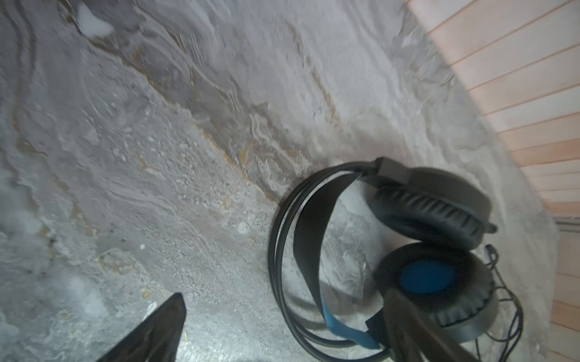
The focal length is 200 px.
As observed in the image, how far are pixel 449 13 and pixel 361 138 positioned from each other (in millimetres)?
275

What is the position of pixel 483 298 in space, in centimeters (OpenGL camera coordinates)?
(17.0, -8.9, -17.3)

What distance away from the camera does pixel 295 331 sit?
0.196 metres

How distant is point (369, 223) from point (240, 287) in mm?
166

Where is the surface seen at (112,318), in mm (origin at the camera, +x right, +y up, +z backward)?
(-121, -87, -144)

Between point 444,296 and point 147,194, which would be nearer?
point 147,194

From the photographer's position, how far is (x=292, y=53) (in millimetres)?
215

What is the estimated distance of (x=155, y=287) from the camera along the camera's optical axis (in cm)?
15.5

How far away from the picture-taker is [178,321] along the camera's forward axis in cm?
8.4

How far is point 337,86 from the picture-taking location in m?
0.239

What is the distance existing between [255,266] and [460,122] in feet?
1.358

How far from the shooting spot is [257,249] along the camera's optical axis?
0.625 ft

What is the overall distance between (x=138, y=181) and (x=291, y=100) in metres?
0.154

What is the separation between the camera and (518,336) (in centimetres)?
42.6

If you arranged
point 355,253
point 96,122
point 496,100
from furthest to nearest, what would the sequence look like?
1. point 496,100
2. point 355,253
3. point 96,122

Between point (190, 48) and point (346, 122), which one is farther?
point (346, 122)

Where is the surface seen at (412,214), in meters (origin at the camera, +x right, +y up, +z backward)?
(0.121, -0.024, -0.192)

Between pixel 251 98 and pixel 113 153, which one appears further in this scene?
pixel 251 98

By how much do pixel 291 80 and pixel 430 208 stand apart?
0.582 ft

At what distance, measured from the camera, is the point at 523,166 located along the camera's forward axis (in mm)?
506

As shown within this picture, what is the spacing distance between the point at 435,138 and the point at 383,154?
124mm

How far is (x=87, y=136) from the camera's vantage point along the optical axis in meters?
0.141

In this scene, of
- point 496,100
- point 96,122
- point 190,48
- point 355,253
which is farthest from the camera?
point 496,100
